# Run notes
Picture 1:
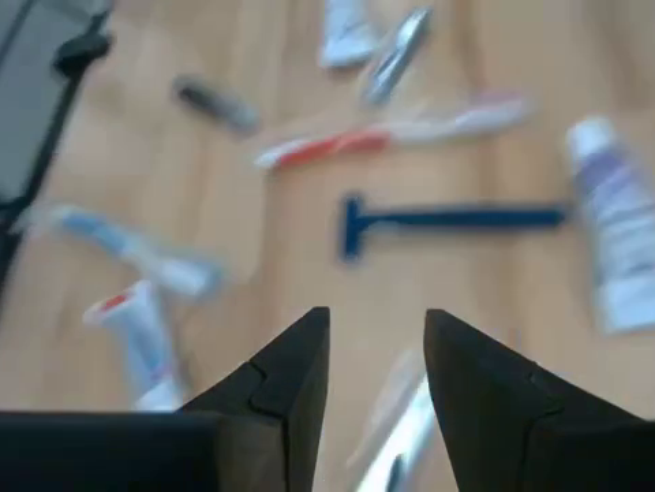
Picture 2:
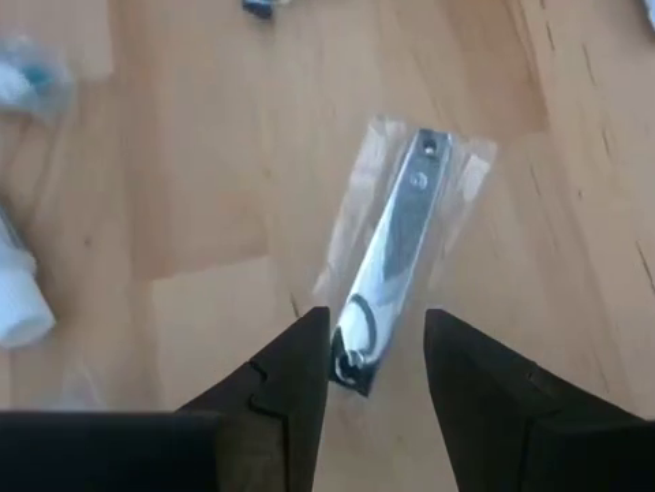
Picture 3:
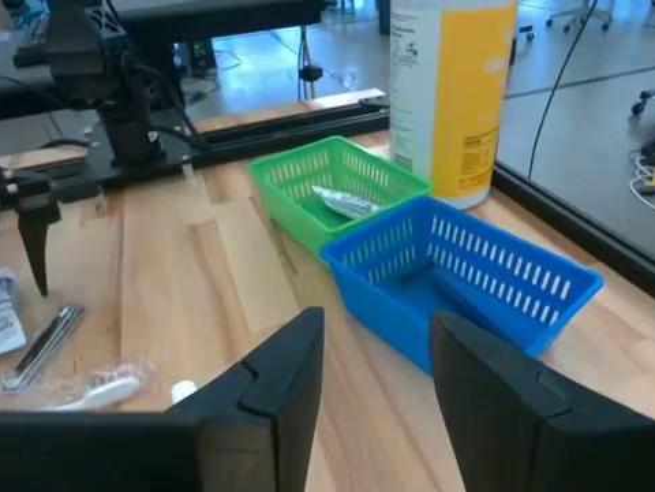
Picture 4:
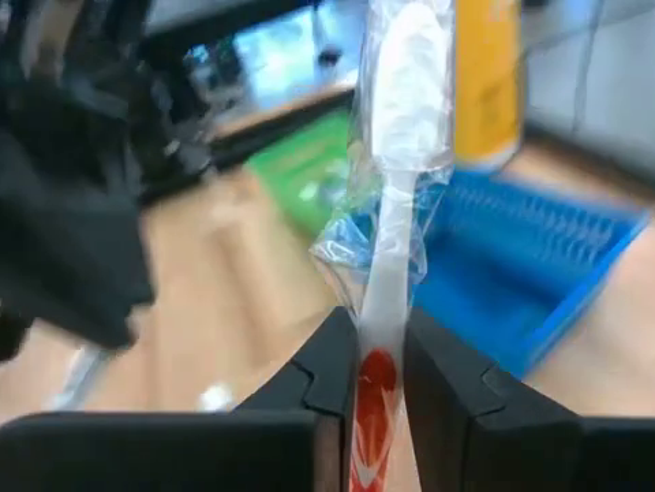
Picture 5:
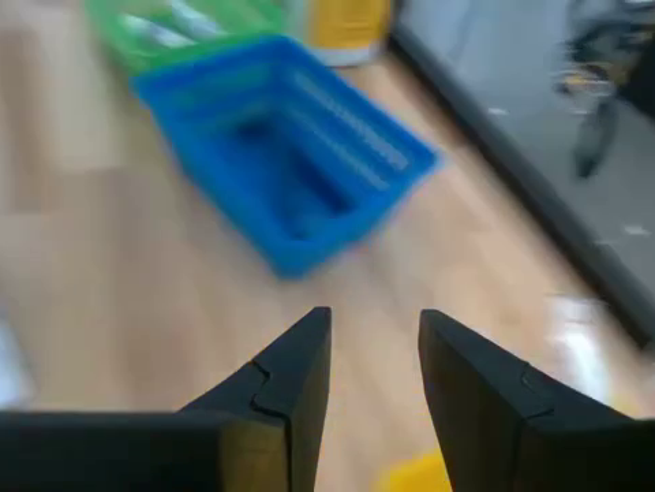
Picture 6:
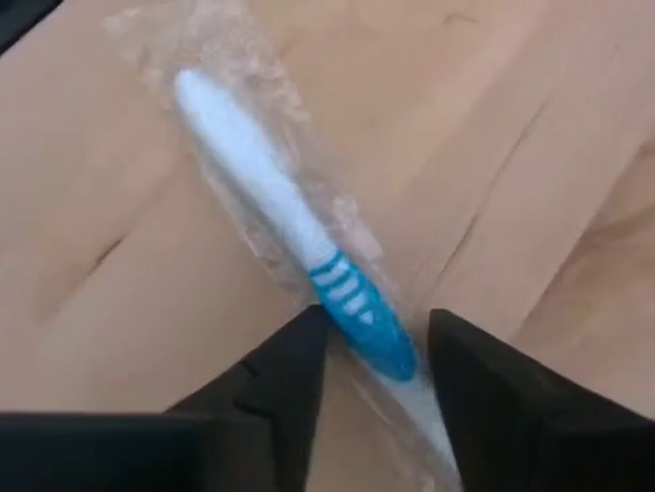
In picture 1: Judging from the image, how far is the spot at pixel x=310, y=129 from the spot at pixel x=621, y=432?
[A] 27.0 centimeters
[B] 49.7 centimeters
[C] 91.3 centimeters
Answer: A
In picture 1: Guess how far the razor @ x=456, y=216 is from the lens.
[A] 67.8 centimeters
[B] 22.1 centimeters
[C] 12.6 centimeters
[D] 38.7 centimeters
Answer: B
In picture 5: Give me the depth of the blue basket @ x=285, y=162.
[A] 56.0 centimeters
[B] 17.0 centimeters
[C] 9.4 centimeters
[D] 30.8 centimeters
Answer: D
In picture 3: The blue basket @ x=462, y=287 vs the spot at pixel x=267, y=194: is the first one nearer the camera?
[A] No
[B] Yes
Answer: B
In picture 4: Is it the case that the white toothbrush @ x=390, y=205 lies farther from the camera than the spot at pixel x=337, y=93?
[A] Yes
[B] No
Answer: B
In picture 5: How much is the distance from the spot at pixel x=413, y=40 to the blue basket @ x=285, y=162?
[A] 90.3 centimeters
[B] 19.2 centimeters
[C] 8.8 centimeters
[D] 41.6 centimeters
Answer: B
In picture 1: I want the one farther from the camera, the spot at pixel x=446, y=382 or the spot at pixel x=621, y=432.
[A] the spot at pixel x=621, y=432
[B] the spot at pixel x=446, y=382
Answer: B
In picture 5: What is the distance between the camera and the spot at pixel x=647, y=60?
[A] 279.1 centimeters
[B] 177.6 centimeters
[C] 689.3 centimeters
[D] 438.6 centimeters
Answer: B
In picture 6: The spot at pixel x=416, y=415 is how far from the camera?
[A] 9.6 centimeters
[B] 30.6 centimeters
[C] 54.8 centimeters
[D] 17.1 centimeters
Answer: A
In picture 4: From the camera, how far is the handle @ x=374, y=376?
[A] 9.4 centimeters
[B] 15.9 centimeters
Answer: A
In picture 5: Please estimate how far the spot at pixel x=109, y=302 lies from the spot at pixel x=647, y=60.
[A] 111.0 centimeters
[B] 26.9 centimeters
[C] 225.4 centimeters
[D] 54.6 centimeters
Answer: C
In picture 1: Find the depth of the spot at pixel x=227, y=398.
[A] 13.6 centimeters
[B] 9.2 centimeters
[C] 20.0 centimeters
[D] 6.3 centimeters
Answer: D
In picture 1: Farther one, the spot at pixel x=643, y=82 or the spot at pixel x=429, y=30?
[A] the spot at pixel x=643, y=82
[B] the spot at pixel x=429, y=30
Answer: B
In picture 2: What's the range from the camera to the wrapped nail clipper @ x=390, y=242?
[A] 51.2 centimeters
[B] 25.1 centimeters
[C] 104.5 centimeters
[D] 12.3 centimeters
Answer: D
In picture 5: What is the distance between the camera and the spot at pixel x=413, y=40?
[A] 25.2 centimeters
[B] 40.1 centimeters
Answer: B
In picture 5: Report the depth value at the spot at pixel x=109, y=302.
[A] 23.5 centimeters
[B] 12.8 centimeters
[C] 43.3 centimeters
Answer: A
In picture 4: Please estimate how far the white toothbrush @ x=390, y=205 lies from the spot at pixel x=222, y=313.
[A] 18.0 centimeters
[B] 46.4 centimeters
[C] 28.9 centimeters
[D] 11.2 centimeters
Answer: C
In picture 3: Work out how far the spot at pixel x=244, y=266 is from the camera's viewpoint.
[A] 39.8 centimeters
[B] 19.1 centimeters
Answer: A
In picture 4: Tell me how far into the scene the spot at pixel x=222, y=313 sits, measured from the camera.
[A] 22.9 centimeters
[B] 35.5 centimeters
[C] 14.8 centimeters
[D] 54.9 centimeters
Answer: B
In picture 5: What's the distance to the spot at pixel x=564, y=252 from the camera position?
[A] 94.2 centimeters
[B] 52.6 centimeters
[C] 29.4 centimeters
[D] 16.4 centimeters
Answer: C
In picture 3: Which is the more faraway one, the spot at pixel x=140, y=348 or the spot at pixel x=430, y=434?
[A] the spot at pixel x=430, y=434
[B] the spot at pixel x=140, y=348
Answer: B
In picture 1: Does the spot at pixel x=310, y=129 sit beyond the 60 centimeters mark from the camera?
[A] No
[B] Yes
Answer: A
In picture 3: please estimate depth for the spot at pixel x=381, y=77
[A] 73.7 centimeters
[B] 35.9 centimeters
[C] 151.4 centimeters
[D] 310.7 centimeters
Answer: D
